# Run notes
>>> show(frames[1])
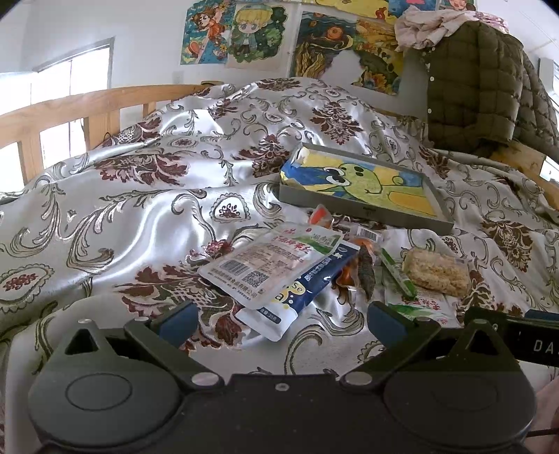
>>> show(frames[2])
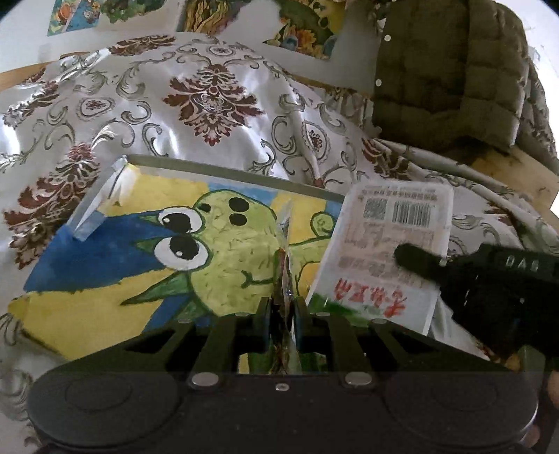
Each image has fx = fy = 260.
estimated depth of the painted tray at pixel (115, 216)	24.6 centimeters.
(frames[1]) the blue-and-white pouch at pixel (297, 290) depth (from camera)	24.8 centimeters.
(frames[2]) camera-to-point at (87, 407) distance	3.8 centimeters.
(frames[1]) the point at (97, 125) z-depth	43.8 centimeters.
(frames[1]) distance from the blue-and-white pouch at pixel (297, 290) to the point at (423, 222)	32.9 centimeters.
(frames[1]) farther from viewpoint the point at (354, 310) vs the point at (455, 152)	The point at (455, 152).
